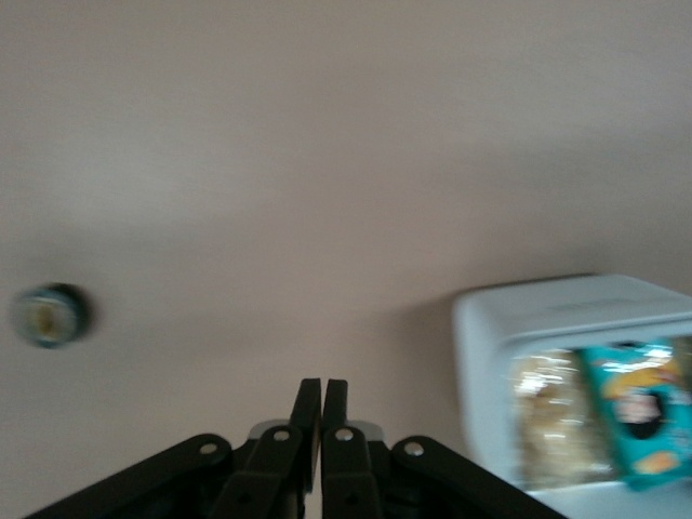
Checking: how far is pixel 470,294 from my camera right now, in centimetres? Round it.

33 centimetres.

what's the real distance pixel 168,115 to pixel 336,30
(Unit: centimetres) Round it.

14 centimetres or so.

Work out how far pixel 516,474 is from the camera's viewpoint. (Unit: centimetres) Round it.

About 26 centimetres.

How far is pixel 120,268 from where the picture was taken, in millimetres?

Its depth is about 347 millimetres.

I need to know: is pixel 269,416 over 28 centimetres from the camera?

Yep

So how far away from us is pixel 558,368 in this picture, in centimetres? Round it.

I'd estimate 26 centimetres.

